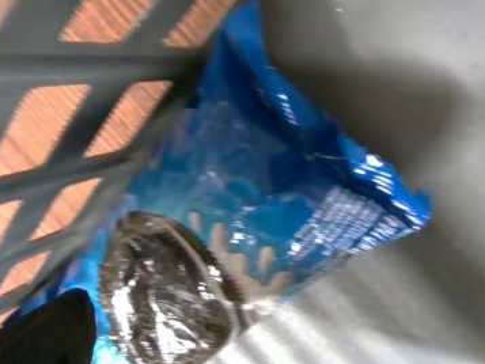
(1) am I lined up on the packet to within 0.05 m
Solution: yes
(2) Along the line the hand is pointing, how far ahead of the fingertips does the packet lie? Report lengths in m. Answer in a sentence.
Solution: The remaining forward travel before the fingers are even with the packet is 0.015 m.
